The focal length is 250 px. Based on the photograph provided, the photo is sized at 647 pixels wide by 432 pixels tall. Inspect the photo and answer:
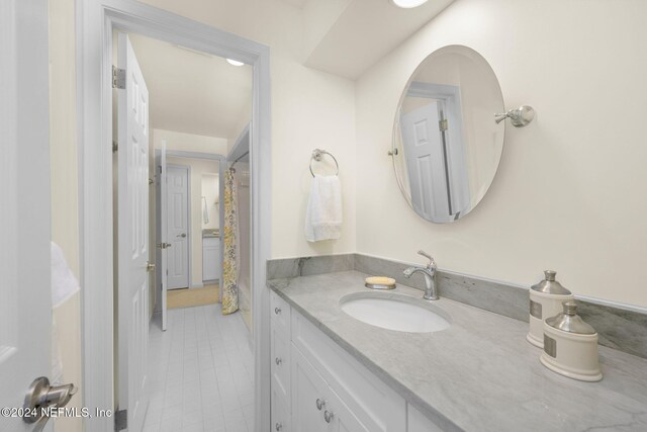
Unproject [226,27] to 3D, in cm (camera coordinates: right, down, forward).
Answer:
(-48, -94, 127)

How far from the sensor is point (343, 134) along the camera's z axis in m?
1.56

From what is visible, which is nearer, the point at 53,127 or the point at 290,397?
the point at 53,127

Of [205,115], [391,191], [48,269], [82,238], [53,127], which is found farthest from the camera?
[205,115]

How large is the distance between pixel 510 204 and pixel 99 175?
1.56 m

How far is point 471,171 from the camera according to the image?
954 mm

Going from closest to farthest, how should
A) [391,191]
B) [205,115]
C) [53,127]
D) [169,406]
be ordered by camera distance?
1. [53,127]
2. [391,191]
3. [169,406]
4. [205,115]

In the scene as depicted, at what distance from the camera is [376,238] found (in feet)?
4.68

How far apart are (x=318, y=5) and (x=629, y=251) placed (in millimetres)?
1545

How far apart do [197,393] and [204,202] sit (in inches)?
176

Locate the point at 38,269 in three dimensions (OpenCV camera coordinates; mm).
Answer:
(-527, 99, 467)

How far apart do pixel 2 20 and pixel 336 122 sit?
1.31 metres

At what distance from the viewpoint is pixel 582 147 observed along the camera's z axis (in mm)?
689

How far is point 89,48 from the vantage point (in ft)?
3.32

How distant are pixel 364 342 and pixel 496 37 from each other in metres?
1.10

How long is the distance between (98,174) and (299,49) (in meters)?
1.18

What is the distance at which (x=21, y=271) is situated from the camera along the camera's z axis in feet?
1.40

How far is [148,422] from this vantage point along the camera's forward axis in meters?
1.46

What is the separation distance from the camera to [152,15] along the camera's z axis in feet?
3.63

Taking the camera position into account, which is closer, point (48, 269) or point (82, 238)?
point (48, 269)

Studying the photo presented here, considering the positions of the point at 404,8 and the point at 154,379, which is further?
the point at 154,379

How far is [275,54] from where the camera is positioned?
1378mm

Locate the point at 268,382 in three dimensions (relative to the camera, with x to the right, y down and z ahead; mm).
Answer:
(-292, 885, 1339)
